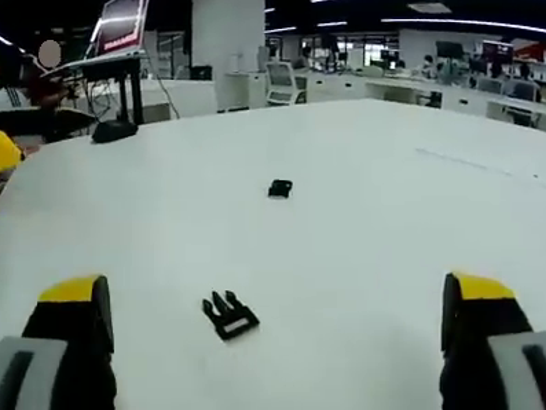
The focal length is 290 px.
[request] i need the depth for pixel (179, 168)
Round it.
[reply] 14 in
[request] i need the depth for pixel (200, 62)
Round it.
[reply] 185 in
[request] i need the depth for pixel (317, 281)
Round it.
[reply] 7 in
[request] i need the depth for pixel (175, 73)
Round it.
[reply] 194 in
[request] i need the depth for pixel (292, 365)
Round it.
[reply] 5 in
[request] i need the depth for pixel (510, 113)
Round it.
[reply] 81 in
